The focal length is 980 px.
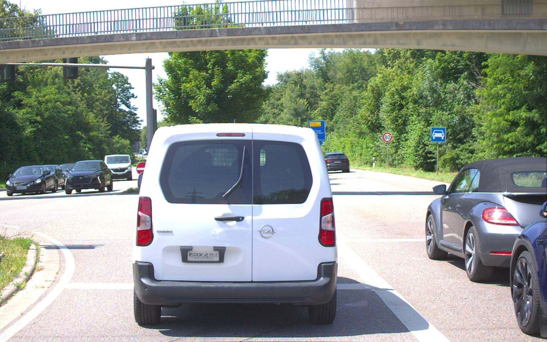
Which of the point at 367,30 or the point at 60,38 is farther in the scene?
the point at 60,38

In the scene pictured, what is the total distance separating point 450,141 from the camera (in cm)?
5561

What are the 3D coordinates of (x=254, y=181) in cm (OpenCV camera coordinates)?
(-14, 11, 806)

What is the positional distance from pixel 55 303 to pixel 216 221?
9.41 feet

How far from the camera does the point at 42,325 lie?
8770 mm

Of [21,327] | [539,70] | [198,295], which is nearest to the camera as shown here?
[198,295]

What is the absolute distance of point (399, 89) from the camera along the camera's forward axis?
71009 millimetres

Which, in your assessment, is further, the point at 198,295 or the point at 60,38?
the point at 60,38

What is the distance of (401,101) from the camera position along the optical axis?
71.1 m

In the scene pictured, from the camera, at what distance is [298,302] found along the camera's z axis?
7.87m

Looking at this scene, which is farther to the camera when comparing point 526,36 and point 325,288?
point 526,36

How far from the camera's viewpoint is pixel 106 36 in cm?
3863

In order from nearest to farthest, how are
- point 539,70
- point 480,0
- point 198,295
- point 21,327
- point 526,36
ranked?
1. point 198,295
2. point 21,327
3. point 526,36
4. point 480,0
5. point 539,70

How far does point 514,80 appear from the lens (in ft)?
159

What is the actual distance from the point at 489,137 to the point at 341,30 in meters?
20.1

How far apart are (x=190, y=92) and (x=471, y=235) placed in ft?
123

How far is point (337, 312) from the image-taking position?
8269 mm

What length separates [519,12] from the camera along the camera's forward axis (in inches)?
1578

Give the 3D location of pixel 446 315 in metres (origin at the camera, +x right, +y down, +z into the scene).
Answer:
(1.66, 1.39, 9.25)

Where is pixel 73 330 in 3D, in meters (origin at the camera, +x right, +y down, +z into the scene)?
(-1.71, 1.39, 8.42)

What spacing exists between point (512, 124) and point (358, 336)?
39593mm

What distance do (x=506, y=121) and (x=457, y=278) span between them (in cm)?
3547

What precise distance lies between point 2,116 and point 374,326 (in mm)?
66138
